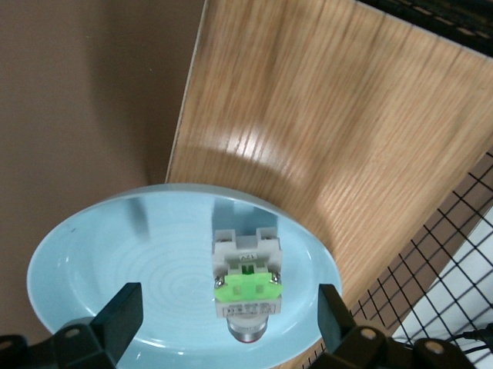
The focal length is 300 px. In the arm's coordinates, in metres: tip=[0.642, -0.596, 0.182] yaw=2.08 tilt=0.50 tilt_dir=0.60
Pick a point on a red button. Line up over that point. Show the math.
Red button: pixel (247, 289)
Going straight down, the gripper lands at: (230, 300)
Offset right in the picture ≈ 0.009 m
Offset up in the picture ≈ 0.012 m
Picture right, in the arm's axes = (cos(yaw), sin(yaw)) = (cos(2.08), sin(2.08)) = (-0.487, 0.873)
Picture up, in the arm's axes = (-sin(yaw), cos(yaw)) = (-0.873, -0.487)
Move = offset right × picture right + offset up × picture up = 0.009 × (-0.487, 0.873) + 0.012 × (-0.873, -0.487) = (-0.015, 0.002) m
Target = tip + move = (0.642, -0.596) + (-0.015, 0.002) = (0.627, -0.594) m
Distance to move = √((-0.015)² + 0.002²) = 0.015 m
Lined up before the move (within 0.02 m)? 0.015 < 0.02, so yes
